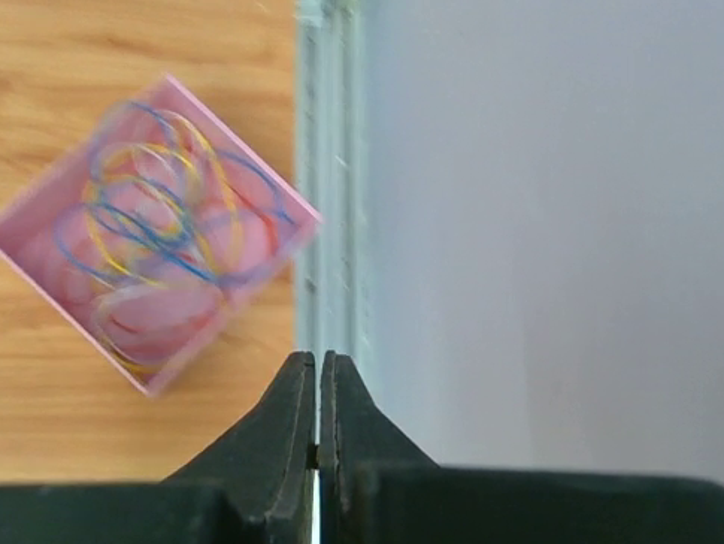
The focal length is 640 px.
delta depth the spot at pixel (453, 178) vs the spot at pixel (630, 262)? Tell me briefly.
Around 15.6 cm deeper.
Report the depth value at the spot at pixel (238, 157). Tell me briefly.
Around 45.6 cm.
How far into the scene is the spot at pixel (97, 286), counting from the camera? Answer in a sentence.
It's about 46.0 cm away.
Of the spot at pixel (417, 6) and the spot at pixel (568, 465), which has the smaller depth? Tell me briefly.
Looks like the spot at pixel (568, 465).
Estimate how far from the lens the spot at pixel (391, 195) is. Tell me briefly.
Somewhere near 51.6 cm.
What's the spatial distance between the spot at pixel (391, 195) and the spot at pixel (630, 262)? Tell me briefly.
About 28.8 cm apart.
